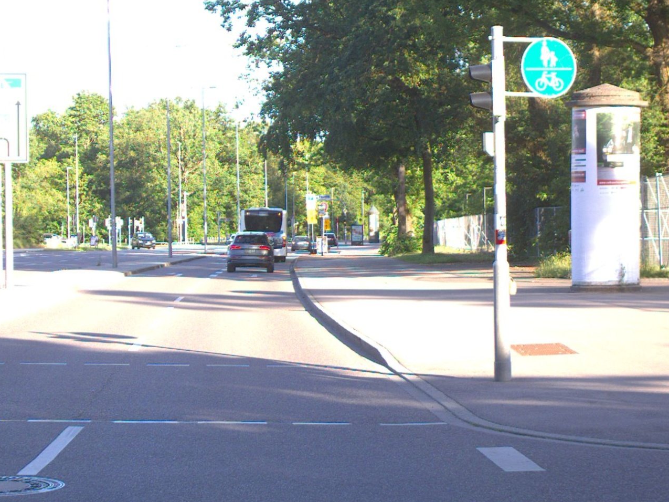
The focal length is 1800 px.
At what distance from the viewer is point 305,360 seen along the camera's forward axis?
21783 mm

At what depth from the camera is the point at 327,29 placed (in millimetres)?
72765

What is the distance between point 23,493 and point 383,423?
15.7 ft

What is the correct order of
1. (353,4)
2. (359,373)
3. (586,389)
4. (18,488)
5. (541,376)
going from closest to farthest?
1. (18,488)
2. (586,389)
3. (541,376)
4. (359,373)
5. (353,4)

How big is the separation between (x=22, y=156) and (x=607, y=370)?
25632 millimetres

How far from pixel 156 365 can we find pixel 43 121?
2240 cm

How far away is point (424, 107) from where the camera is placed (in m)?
74.0

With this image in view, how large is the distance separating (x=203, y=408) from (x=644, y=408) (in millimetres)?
3742

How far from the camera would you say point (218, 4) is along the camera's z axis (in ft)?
234

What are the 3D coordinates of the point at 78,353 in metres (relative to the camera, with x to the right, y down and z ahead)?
(-3.22, 1.28, 22.52)

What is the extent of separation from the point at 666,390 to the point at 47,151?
27.4m

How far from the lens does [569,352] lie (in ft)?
69.9

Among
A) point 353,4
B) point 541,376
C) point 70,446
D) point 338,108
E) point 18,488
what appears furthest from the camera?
point 338,108

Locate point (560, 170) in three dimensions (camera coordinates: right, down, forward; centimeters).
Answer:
(841, -298, 6735)

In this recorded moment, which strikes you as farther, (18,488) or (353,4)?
(353,4)

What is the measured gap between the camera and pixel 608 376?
59.7 feet

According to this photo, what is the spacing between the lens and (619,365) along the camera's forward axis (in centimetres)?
1945

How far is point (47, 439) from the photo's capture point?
12.8 m

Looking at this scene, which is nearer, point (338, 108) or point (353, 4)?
point (353, 4)

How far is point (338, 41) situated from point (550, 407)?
187 feet

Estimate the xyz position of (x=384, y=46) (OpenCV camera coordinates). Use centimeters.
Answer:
(195, -788, 6976)

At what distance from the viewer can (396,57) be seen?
6855 cm

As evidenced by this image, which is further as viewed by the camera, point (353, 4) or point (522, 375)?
point (353, 4)
